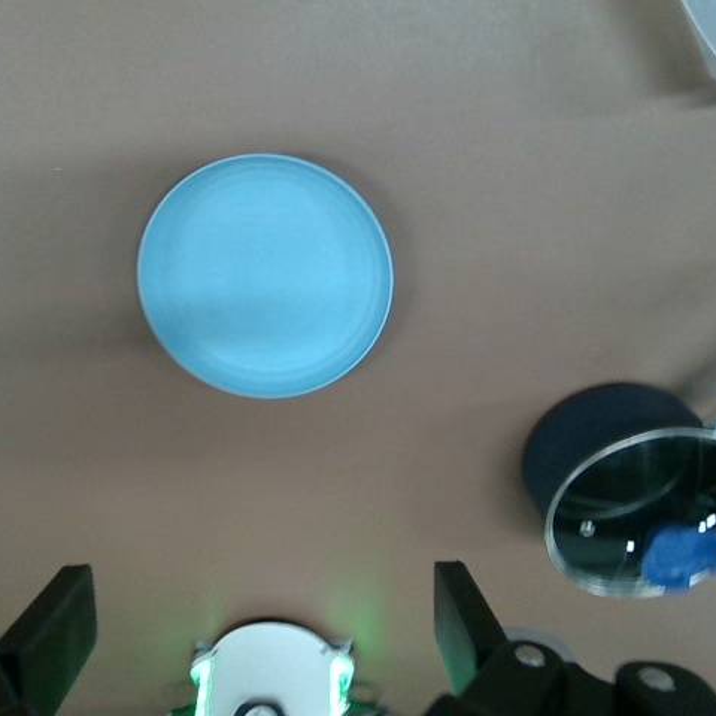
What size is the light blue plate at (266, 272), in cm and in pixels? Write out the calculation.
Real span ≈ 20.1 cm
Opposite edges: (176, 186), (354, 364)
Span in pixels = √((354 − 176)² + (364 − 186)²) = 252 px
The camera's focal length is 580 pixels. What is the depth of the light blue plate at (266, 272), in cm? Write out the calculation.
Distance from the camera = focal length × real span ÷ span in pixels = 580 × 20.1 ÷ 252 = 46.3 cm
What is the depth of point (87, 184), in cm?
44.4
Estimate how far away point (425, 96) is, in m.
0.410
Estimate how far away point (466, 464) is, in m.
0.545
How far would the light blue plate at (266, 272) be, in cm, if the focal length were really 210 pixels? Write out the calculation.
Distance from the camera = focal length × real span ÷ span in pixels = 210 × 20.1 ÷ 252 = 16.8 cm
